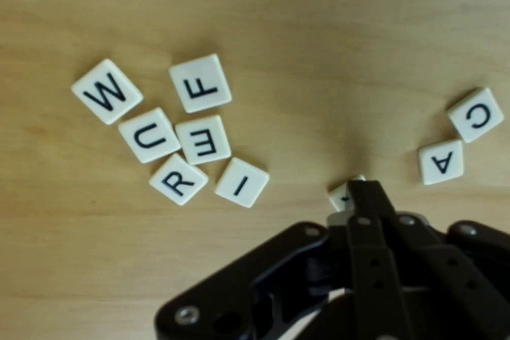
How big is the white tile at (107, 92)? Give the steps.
Physical size ~ 1.9 cm
Edge pixels: (90, 109), (125, 75)
Size in the image = sqrt((125 - 90)**2 + (109 - 75)**2) = 49 px
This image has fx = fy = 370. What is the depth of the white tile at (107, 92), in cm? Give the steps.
Distance from the camera = focal length * physical size / size in the image = 370 * 1.9 / 49 = 14.3 cm
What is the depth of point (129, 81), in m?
0.140
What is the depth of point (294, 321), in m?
0.114
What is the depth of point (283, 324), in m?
0.109
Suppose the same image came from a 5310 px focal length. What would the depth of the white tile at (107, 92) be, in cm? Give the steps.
Distance from the camera = focal length * physical size / size in the image = 5310 * 1.9 / 49 = 205.9 cm
